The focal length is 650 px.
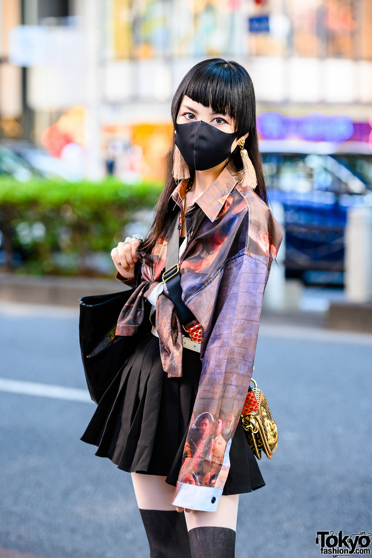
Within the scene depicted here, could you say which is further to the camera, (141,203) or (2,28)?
(2,28)

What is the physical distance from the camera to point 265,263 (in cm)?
175

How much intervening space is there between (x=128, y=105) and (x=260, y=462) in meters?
23.1

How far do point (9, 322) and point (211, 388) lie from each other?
6.27 meters

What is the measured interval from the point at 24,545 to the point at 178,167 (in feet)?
6.66

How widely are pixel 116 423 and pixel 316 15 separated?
2526 cm

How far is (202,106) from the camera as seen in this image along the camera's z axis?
6.07 feet

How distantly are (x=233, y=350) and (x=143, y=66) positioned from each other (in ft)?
82.7

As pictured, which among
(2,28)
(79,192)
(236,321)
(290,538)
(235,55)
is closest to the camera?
(236,321)

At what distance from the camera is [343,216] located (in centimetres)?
1040

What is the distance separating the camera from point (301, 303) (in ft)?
29.7

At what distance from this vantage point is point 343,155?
1100cm

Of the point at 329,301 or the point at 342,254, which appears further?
the point at 342,254

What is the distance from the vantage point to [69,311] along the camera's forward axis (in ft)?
27.3

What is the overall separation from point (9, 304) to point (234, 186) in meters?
7.31

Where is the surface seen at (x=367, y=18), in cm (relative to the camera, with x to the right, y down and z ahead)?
(696, -998, 2488)

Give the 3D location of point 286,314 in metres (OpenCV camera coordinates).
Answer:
(1.29, 0.45, 8.30)

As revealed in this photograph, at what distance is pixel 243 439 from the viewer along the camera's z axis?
73.4 inches

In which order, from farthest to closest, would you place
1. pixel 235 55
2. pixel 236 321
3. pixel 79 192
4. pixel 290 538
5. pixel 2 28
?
pixel 2 28, pixel 235 55, pixel 79 192, pixel 290 538, pixel 236 321

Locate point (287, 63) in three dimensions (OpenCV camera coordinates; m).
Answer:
(3.81, -8.08, 24.30)

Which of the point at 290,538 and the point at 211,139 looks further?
the point at 290,538

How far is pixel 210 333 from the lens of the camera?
177 cm

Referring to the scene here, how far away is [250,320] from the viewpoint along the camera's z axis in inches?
67.3
